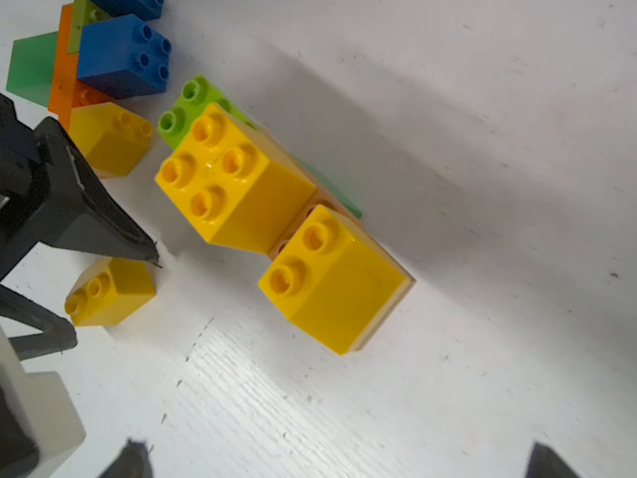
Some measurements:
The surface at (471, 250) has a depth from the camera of 21.7 cm.
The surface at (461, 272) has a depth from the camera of 21.8 cm.
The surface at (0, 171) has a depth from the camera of 17.7 cm.
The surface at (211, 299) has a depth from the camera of 26.4 cm.
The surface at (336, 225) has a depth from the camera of 15.0 cm.
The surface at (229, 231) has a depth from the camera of 15.9 cm.
